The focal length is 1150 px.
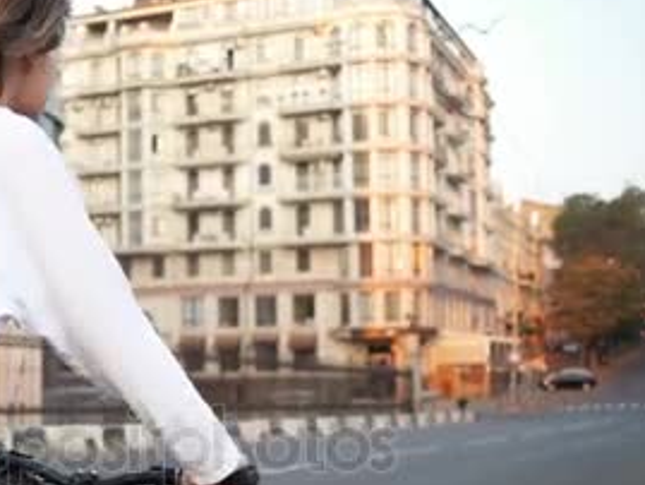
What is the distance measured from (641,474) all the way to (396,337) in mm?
52584

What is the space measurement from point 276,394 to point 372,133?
31802 mm

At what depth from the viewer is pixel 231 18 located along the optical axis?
7212 centimetres

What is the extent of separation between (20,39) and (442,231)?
238ft

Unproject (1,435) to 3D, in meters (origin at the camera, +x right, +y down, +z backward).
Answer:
(-5.31, 3.20, -18.53)

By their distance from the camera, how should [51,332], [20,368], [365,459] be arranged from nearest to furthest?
[51,332] < [365,459] < [20,368]

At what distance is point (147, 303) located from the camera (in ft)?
243

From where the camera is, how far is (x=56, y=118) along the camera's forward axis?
30.7 m

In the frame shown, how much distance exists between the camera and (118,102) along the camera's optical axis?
74.3m

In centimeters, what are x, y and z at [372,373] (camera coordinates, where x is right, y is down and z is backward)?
(186, 491, -4379)

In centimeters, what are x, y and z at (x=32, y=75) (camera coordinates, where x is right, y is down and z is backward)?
(-49, -29, -194)

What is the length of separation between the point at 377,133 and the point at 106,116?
58.8ft

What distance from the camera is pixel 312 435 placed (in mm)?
31722

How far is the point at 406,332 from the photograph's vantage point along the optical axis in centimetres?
6766

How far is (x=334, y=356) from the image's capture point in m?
68.3

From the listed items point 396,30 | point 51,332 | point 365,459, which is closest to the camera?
point 51,332

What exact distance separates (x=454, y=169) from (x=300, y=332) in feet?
52.8

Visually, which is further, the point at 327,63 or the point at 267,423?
the point at 327,63

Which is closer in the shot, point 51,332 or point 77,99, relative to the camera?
point 51,332

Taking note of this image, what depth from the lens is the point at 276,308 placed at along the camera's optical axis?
7057 cm

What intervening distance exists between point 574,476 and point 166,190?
60245 mm

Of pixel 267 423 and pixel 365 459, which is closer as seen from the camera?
pixel 365 459

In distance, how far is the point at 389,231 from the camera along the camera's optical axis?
228ft
